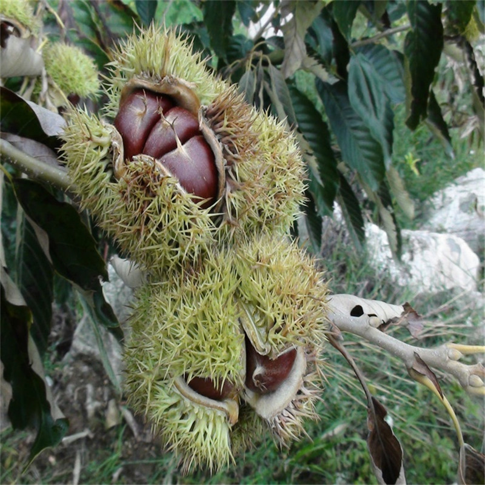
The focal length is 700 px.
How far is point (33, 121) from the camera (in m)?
0.366
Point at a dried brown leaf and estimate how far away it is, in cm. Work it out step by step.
Pixel: (425, 372)
Edges: (414, 353), (442, 398)
Span in the image = √((442 - 414)² + (398 - 353)²) = 53 px
Actual span ≈ 2.5 cm
Distance = focal length × actual span / span in the image = 700 × 2.5 / 53 = 33.0 cm
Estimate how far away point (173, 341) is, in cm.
31.3
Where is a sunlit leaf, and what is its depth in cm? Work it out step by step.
Pixel: (352, 134)
Edges: (318, 79), (379, 185)
Span in the image = √((379 - 318)² + (185 - 79)²) = 122 px
Actual span ≈ 9.2 cm
Distance = focal length × actual span / span in the image = 700 × 9.2 / 122 = 52.8 cm
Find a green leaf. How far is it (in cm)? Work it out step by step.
Pixel: (35, 282)
Edges: (24, 217), (42, 355)
Span in the image = √((42 - 24)² + (355 - 217)²) = 139 px
Actual span ≈ 8.8 cm
Distance = focal length × actual span / span in the image = 700 × 8.8 / 139 = 44.3 cm
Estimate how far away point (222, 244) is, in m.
0.331
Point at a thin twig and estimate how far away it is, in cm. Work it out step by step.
Pixel: (380, 36)
Edges: (350, 46), (410, 25)
Span in the image = √((410 - 350)² + (46 - 25)²) = 64 px
Actual span ≈ 5.0 cm
Distance = focal length × actual span / span in the image = 700 × 5.0 / 64 = 54.7 cm
